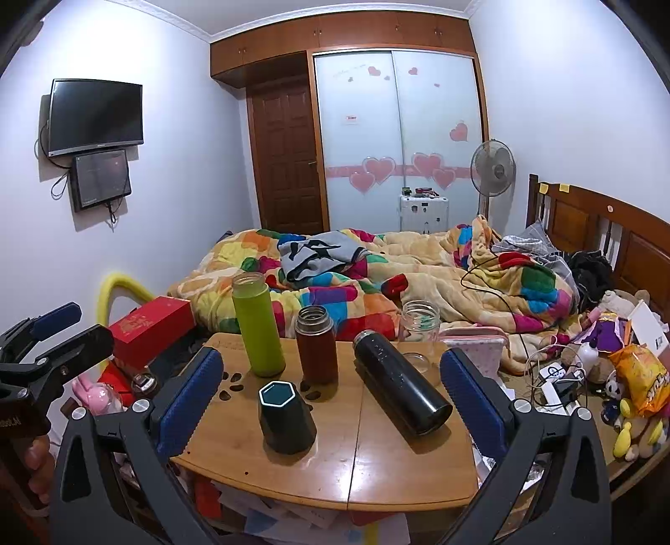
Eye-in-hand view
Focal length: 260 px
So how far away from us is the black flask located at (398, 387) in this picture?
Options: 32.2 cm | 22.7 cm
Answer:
32.2 cm
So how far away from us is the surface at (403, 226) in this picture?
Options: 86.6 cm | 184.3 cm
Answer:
184.3 cm
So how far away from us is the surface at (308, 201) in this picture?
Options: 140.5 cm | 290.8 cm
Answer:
290.8 cm
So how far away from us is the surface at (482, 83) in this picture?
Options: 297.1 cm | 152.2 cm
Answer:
152.2 cm
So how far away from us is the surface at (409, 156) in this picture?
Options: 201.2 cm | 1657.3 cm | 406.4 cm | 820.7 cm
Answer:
201.2 cm
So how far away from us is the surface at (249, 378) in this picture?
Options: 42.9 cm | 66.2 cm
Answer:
42.9 cm
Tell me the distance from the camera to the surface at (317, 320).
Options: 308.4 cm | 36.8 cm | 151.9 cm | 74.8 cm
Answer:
36.8 cm
